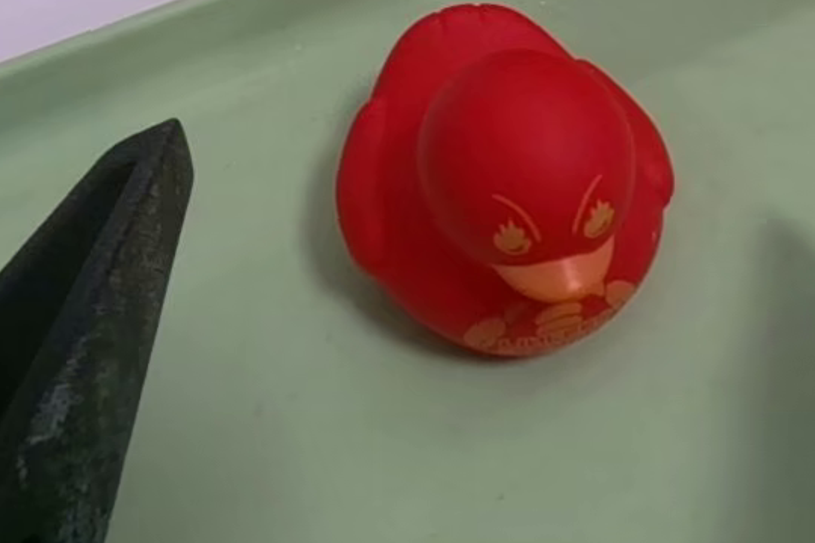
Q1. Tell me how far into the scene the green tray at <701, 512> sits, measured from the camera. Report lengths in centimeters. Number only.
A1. 12.8

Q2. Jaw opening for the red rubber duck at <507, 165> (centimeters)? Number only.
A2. 4.6

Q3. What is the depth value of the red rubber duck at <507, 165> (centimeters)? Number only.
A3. 11.1

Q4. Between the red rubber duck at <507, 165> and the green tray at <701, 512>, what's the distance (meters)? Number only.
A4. 0.055

